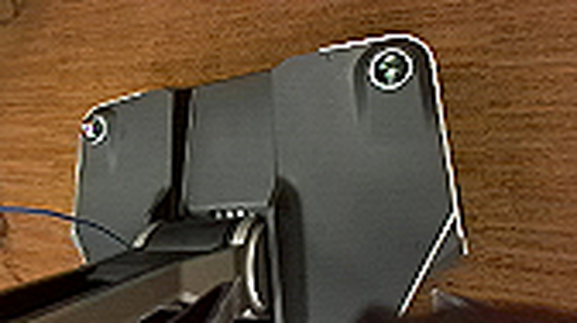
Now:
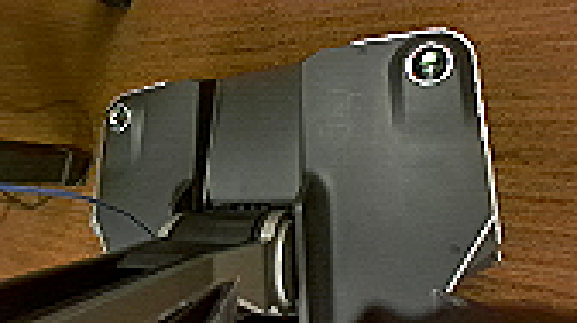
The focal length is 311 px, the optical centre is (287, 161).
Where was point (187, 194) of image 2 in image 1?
[163, 203]
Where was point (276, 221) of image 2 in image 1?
[248, 225]
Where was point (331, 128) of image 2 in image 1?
[301, 133]
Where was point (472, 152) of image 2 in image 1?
[432, 152]
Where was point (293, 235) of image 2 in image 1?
[266, 239]
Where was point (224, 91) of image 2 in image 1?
[200, 99]
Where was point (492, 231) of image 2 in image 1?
[454, 227]
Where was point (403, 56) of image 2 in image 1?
[366, 62]
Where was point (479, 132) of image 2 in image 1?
[438, 133]
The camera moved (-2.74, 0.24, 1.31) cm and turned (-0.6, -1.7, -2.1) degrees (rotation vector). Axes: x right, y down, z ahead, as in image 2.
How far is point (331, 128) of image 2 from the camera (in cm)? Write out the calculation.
Same point in image 1: (301, 133)
Lens distortion: small
Corrected for the turn = (301, 133) rotated by (0.6, 1.7, 2.1) degrees = (311, 130)
Parallax in x = 311 - 331 = -20 px
Pixels from centre = 311 - 287 = 24 px
Depth = (focal length * move right - pixels from centre * move ahead) / parallax = (311 * (-2.74) - 24 * 1.31) / (-20) = (-852.14 - 31.44) / (-20) = -883.58 / (-20) = 44.2 cm
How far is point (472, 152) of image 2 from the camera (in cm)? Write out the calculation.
Same point in image 1: (432, 152)
Lens distortion: small
Corrected for the turn = (432, 152) rotated by (0.6, 1.7, 2.1) degrees = (444, 154)
Parallax in x = 444 - 472 = -28 px
Pixels from centre = 444 - 287 = 157 px
Depth = (focal length * move right - pixels from centre * move ahead) / parallax = (311 * (-2.74) - 157 * 1.31) / (-28) = (-852.14 - 205.67) / (-28) = -1057.81 / (-28) = 37.8 cm
